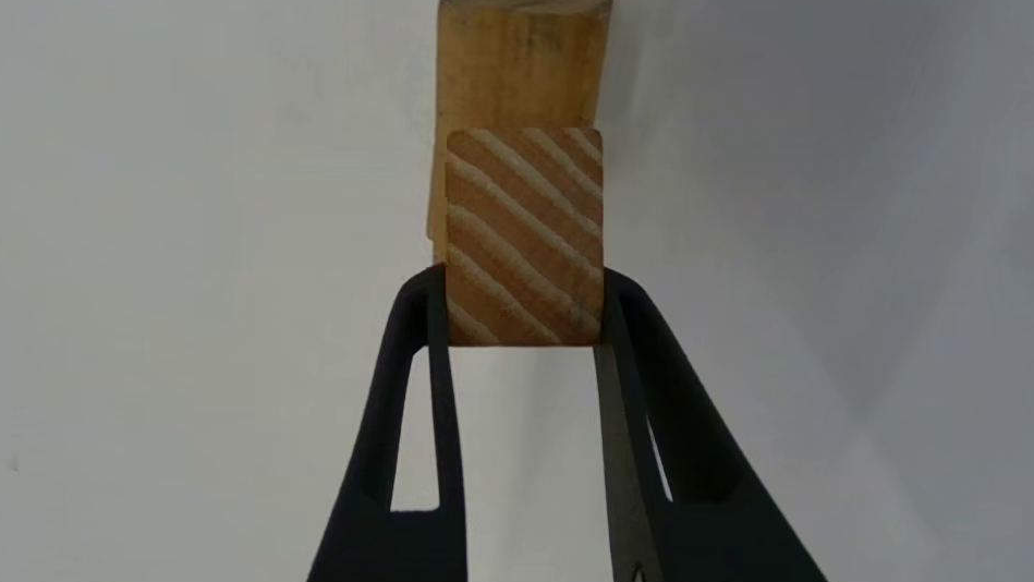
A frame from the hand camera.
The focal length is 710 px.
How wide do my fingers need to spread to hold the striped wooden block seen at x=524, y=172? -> Approximately 2.4 cm.
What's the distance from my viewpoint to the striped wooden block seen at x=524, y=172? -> Looks like 10.5 cm.
